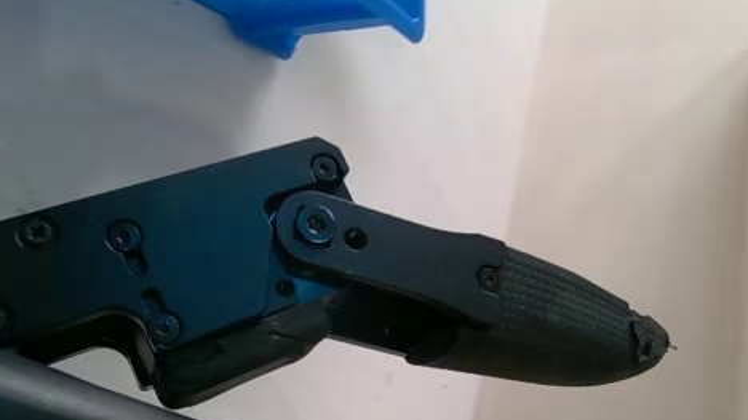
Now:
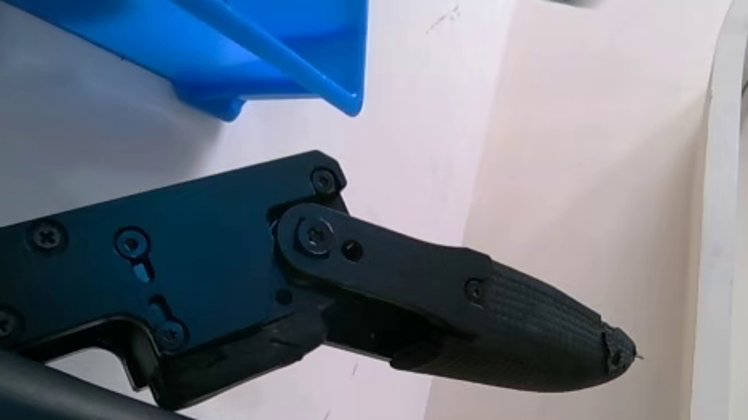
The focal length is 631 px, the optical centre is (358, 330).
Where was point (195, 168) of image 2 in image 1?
[249, 112]
